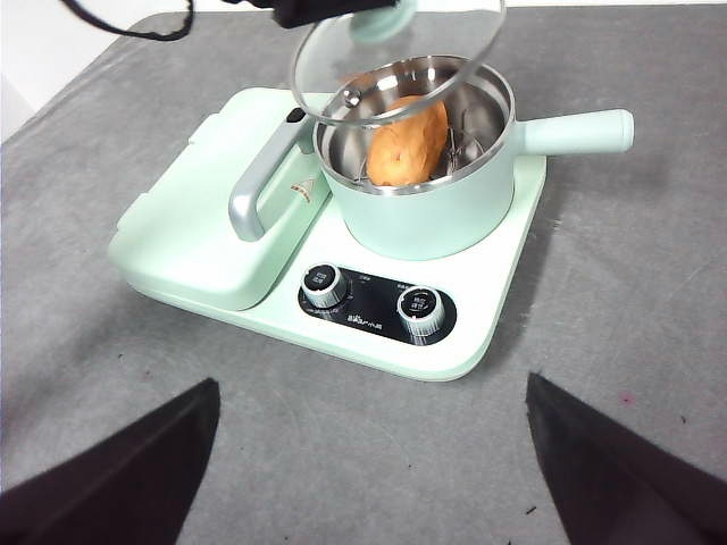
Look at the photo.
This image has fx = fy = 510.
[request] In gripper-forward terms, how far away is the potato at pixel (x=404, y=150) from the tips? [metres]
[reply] 0.290
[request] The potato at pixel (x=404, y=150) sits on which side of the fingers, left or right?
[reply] right
